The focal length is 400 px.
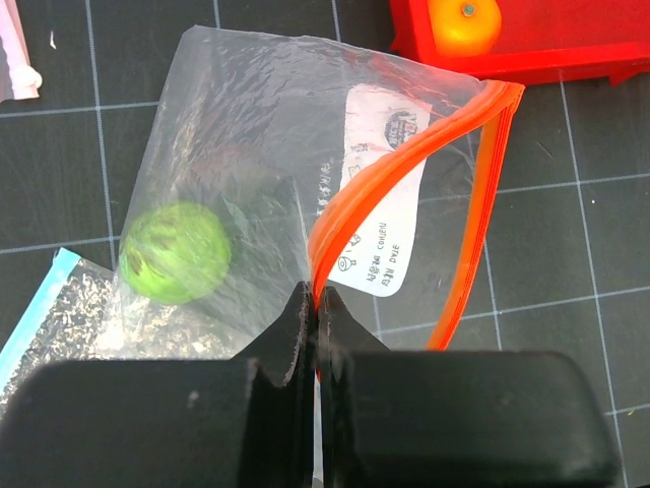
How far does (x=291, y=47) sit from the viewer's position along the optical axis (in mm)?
306

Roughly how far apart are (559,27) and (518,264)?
0.763 ft

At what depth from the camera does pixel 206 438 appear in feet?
0.099

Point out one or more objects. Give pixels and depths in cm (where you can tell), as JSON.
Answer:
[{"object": "bumpy light green fruit", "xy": [175, 251], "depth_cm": 30.1}, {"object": "white label", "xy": [386, 202]}, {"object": "red-orange zipper", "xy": [406, 168]}]

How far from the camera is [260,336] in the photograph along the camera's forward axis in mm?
96

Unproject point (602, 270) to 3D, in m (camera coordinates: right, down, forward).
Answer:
(0.262, 0.023, 0.373)

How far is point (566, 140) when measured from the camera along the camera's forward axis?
377 millimetres

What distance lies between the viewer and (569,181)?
0.374 meters

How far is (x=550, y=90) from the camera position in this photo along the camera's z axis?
1.240 feet

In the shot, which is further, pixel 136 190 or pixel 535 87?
pixel 535 87

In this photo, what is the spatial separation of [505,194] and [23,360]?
42.2cm

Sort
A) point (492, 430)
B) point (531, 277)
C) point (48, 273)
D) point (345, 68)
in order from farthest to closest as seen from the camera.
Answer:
point (531, 277), point (48, 273), point (345, 68), point (492, 430)

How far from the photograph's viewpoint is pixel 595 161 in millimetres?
379

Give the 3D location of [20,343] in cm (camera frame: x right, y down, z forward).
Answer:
(-23.3, 7.4, 30.1)

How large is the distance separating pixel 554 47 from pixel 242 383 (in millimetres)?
457

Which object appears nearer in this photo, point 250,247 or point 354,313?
point 250,247

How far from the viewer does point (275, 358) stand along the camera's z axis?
0.081m

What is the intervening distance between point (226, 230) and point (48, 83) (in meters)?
0.188
